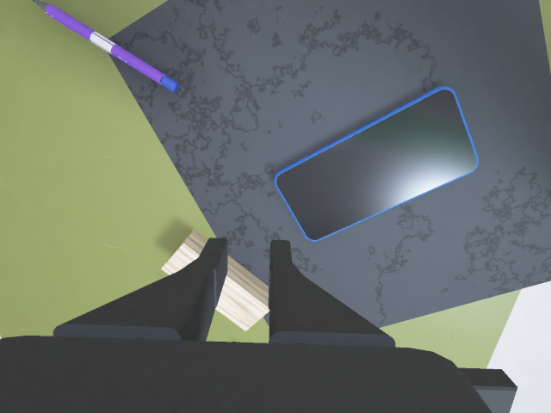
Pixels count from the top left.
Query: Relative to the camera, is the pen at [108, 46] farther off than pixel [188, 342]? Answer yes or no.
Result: Yes.
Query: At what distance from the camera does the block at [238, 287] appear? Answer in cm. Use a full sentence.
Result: The depth of the block at [238, 287] is 27.3 centimetres.
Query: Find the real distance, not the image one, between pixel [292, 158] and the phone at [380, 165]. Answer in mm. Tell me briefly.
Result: Straight-line distance, pixel [292, 158] to the phone at [380, 165]: 69 millimetres.
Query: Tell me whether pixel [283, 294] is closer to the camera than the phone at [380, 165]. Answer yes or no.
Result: Yes.
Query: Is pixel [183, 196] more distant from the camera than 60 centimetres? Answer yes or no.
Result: No.
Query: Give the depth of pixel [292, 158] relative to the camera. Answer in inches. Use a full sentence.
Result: From where the picture was taken, pixel [292, 158] is about 9.9 inches away.
